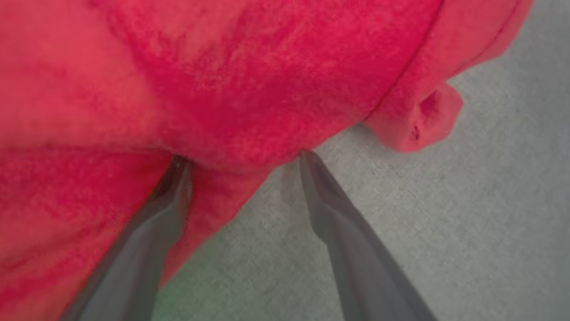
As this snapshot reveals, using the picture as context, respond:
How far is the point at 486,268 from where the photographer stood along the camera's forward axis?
0.445 ft

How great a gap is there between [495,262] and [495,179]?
0.041 meters

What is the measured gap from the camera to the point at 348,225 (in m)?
0.071

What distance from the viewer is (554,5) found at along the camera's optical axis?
19.4 centimetres

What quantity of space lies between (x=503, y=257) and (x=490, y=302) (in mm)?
23

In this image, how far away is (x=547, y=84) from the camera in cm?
17.2

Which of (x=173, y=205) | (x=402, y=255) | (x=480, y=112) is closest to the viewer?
(x=173, y=205)

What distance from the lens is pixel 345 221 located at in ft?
0.237

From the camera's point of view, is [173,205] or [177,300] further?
[177,300]

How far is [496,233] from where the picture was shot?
0.141 m

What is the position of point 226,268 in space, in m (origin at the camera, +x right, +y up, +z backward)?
(-0.023, -0.042, -0.107)

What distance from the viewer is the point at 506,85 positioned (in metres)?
0.161

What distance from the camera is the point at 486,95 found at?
155 millimetres

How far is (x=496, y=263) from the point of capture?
0.138 meters

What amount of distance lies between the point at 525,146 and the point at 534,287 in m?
0.073

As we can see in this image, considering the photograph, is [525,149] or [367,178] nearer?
[367,178]

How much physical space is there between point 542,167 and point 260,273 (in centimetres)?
16.7

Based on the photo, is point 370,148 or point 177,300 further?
point 370,148

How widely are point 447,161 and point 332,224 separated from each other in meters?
0.094

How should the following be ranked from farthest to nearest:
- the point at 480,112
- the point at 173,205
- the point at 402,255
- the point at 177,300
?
the point at 480,112 > the point at 402,255 > the point at 177,300 > the point at 173,205

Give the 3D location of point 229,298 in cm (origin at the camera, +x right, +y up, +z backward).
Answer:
(-2.2, -5.3, -10.6)

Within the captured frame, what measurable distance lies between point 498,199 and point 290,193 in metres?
0.109

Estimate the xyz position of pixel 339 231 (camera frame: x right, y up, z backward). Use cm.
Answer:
(1.4, -1.8, -7.3)
